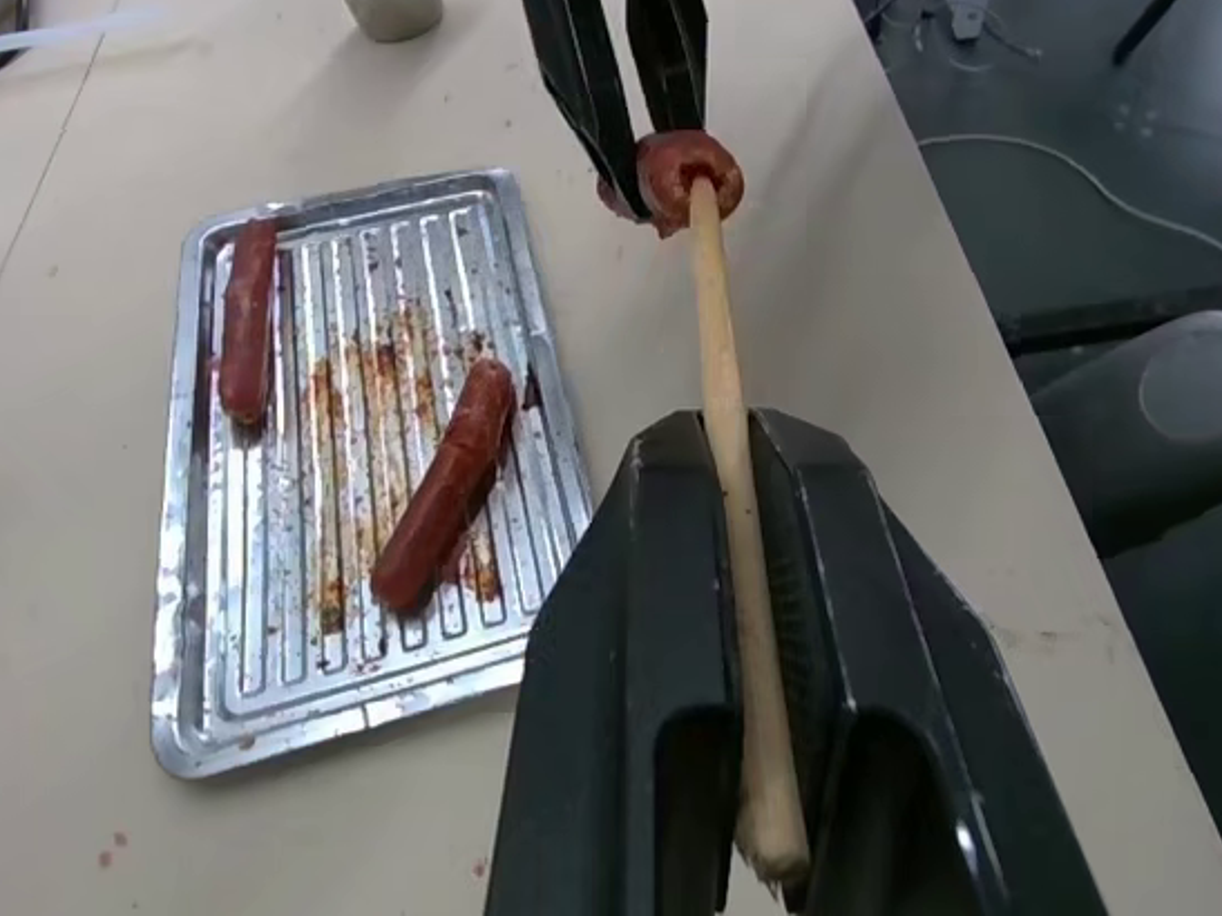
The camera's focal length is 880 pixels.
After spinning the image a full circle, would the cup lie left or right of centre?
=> Left.
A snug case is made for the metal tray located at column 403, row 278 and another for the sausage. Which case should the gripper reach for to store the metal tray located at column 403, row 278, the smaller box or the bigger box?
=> The bigger box.
